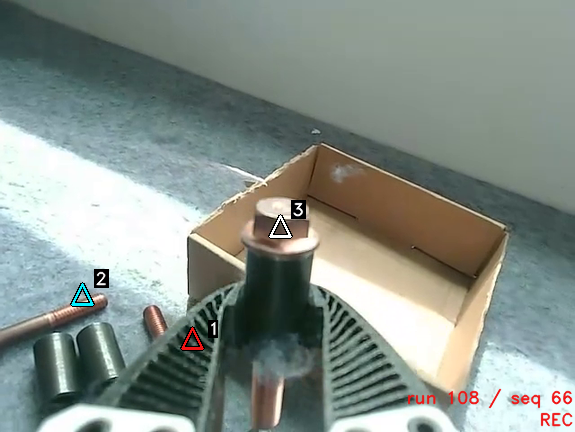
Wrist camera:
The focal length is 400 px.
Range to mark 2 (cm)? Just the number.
24.1
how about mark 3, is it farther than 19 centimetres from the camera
no
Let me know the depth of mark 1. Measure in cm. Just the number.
9.7
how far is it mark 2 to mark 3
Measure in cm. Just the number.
19.4
